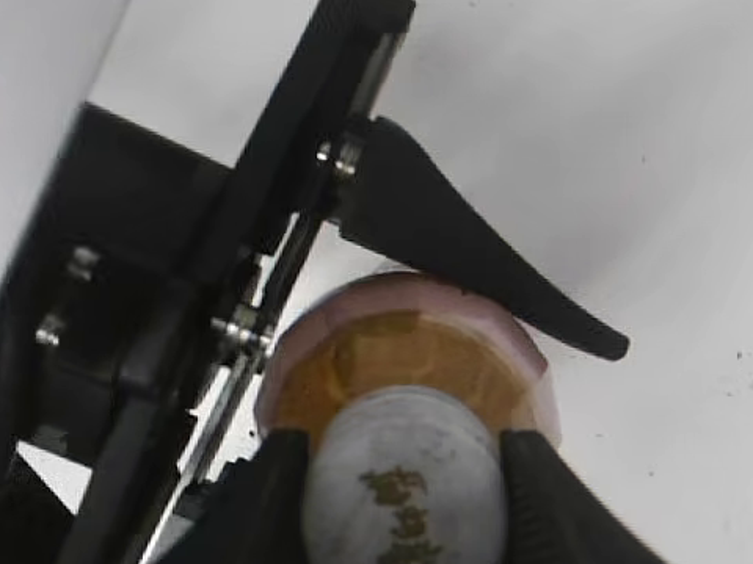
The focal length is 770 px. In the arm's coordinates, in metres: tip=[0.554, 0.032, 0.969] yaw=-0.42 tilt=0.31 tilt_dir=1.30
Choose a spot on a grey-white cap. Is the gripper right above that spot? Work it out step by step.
Grey-white cap: pixel (407, 524)
Where the gripper would land: (407, 491)
Gap right in the image ≈ 0.001 m
Gap up in the image ≈ 0.004 m
Image right, in the arm's axes = (cos(yaw), sin(yaw)) = (cos(-0.42), sin(-0.42)) = (0.913, -0.408)
Image up, in the arm's axes = (-sin(yaw), cos(yaw)) = (0.408, 0.913)
Move = gap right · image right + gap up · image up = 0.001 · (0.913, -0.408) + 0.004 · (0.408, 0.913) = (0.003, 0.003) m
New position = tip + move = (0.554, 0.032) + (0.003, 0.003) = (0.557, 0.035) m
Distance to move = √(0.003² + 0.003²) = 0.004 m
Lined up (within 0.02 m)? 0.004 < 0.02, so yes
